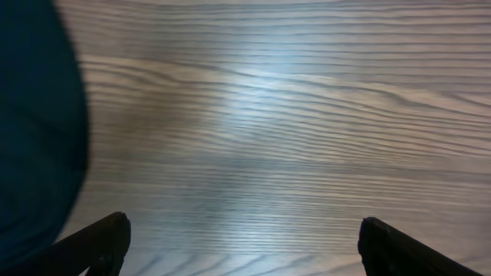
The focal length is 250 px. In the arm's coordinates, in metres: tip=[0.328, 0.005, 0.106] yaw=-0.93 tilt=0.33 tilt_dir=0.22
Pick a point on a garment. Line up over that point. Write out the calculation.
Garment: pixel (43, 110)
Where the gripper would land: (225, 157)
Error right in the image ≈ -0.134 m
Error up in the image ≈ 0.039 m
Image right, in the arm's axes = (cos(yaw), sin(yaw)) = (cos(-0.93), sin(-0.93)) = (0.598, -0.802)
Image up, in the arm's axes = (-sin(yaw), cos(yaw)) = (0.802, 0.598)
Move = error right × image right + error up × image up = -0.134 × (0.598, -0.802) + 0.039 × (0.802, 0.598) = (-0.049, 0.131) m
Target = tip + move = (0.328, 0.005) + (-0.049, 0.131) = (0.279, 0.136) m
Distance to move = √((-0.049)² + 0.131²) = 0.140 m
Lined up to begin with (within 0.02 m)? 0.140 ≥ 0.02, so no
